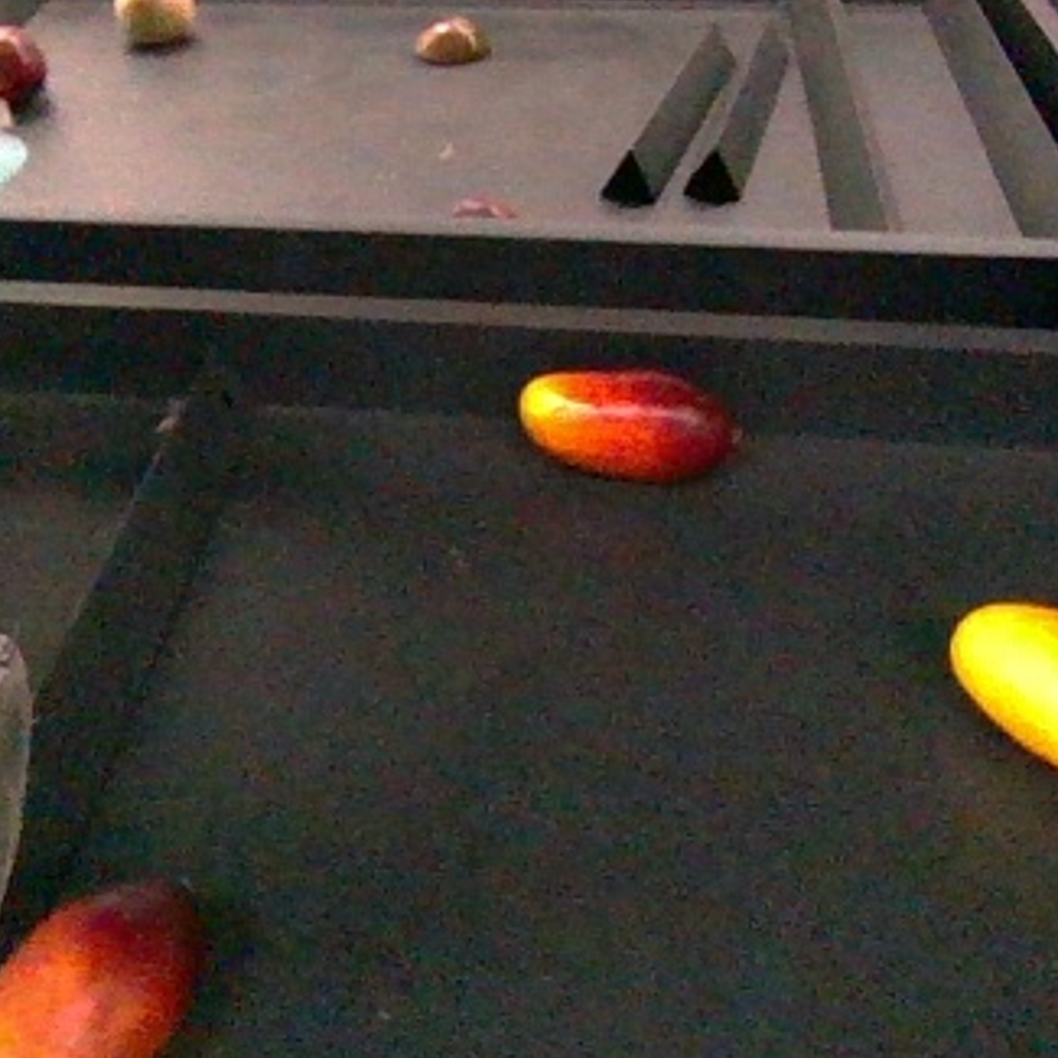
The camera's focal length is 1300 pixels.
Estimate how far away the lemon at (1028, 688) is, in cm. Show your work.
Physical size ≈ 6.6 cm
Endpoints: (1016, 738), (1050, 605)
Apparent size = √((1050 − 1016)² + (738 − 605)²) = 137 px
Distance from the camera = focal length × physical size ÷ apparent size = 1300 × 6.6 ÷ 137 = 62.6 cm
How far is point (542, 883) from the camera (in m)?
0.55
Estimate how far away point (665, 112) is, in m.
1.17
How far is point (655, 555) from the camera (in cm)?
71.3
